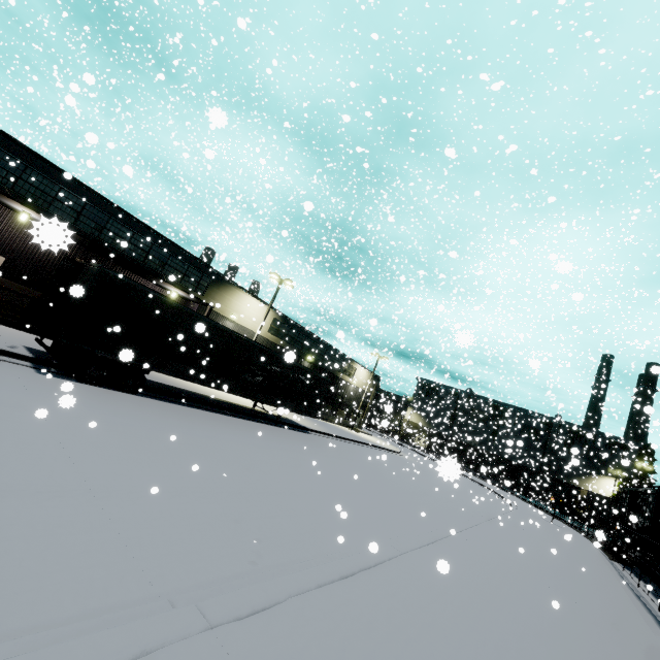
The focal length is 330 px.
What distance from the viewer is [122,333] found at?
11898 mm

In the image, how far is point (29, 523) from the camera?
13.0 ft

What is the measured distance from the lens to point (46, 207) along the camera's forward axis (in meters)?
16.9

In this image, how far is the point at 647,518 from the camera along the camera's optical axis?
1919 cm

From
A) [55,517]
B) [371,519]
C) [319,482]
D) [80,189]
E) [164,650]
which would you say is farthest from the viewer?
[80,189]

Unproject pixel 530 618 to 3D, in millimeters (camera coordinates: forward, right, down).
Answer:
(6617, 4022, 5780)

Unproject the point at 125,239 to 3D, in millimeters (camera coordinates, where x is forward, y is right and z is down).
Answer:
(19812, -12290, -5417)

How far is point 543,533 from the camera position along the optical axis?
19359 millimetres

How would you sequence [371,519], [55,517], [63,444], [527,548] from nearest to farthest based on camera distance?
[55,517], [63,444], [371,519], [527,548]

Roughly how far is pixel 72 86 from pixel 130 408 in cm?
851

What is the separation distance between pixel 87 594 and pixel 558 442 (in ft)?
255

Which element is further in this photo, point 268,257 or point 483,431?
point 483,431

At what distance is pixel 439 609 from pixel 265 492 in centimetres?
446

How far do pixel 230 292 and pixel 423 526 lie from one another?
20663 mm

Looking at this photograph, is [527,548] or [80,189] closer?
[527,548]

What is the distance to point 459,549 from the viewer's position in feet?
30.5

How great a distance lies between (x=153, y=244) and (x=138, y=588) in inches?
838

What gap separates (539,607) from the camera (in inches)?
291

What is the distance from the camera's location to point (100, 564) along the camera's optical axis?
380 centimetres

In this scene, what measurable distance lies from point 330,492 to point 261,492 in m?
3.22

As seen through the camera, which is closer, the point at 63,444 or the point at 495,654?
the point at 495,654

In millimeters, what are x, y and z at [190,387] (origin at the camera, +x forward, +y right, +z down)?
(18844, -7979, 3268)

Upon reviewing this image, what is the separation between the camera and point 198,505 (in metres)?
6.13
